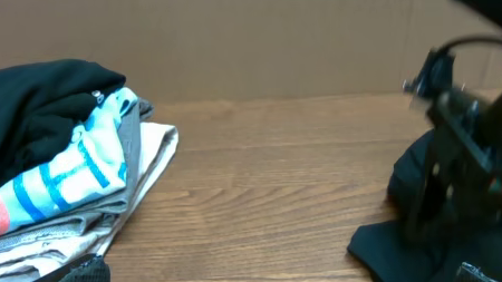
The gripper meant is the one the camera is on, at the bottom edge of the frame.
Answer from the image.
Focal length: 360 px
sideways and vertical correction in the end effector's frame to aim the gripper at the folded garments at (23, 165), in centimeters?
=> left: 22.8 centimeters, down: 8.0 centimeters
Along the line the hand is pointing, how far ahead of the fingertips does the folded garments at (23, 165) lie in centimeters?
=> 20.3 centimeters
